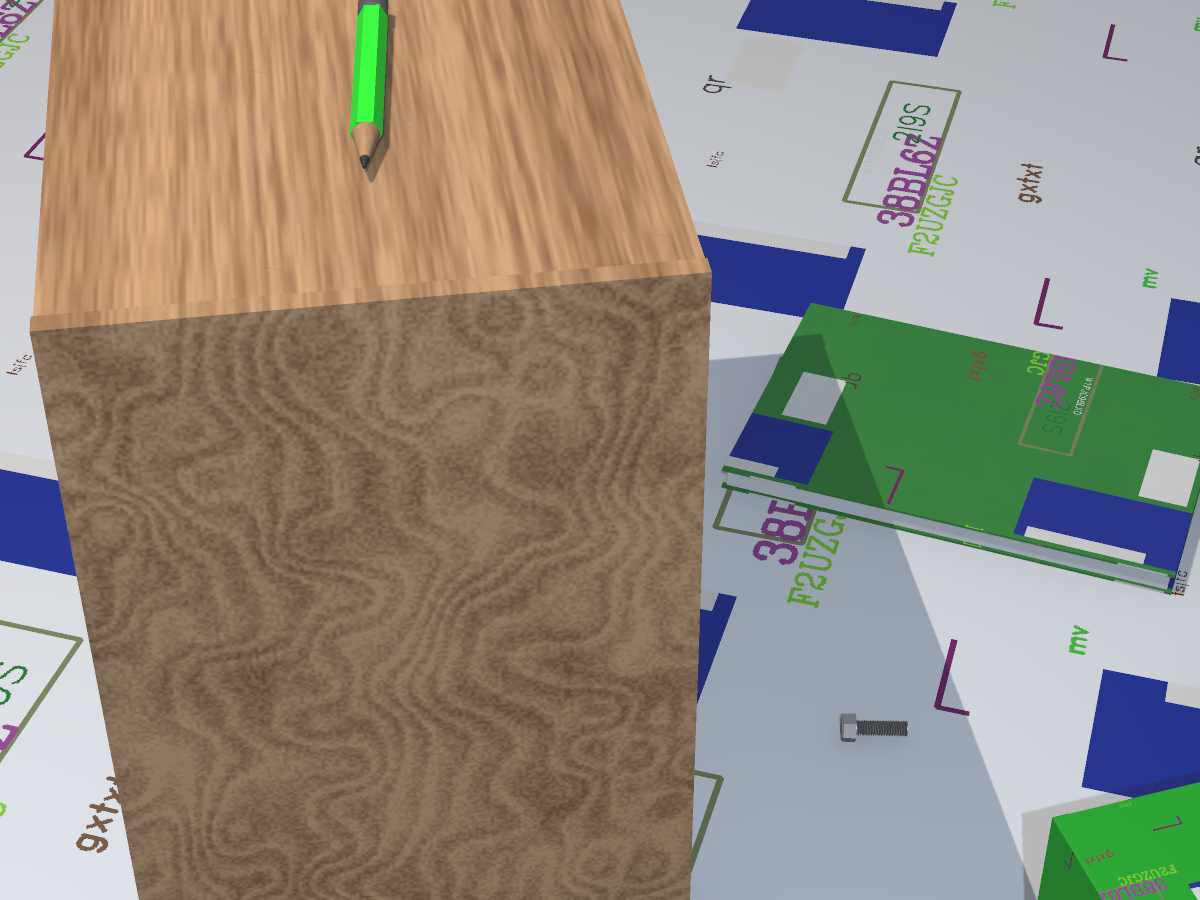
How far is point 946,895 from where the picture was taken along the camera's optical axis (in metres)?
0.798

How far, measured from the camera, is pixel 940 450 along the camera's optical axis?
0.971 meters

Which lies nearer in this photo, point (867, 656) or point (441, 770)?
point (441, 770)

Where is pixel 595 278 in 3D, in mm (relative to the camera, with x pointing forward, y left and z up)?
(613, 1, 45)

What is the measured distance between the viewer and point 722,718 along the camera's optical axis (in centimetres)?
86.4

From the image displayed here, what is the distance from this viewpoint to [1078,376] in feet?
3.316

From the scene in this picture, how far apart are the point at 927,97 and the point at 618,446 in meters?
0.620

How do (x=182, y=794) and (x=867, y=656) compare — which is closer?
(x=182, y=794)

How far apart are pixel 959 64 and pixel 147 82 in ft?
2.122

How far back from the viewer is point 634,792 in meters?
0.737

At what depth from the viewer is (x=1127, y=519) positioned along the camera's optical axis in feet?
3.072

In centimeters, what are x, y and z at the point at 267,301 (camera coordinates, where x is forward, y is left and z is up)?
(60.5, 8.7, 3.9)

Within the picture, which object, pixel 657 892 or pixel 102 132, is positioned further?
pixel 657 892

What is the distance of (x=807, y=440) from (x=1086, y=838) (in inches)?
11.43

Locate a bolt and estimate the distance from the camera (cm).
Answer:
[869,727], 85.2 cm

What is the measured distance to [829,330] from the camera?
1.037m

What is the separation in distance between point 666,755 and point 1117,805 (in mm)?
144

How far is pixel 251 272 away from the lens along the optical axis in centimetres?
61.6
